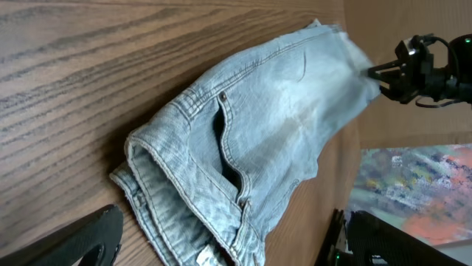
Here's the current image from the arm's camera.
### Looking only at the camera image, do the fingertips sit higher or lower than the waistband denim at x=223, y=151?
lower

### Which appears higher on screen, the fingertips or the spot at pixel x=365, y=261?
the fingertips

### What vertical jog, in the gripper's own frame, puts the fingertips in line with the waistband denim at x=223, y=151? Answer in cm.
down by 4.7

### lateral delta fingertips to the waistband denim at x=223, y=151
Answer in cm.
left by 1.2

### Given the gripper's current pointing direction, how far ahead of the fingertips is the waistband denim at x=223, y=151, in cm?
13.2

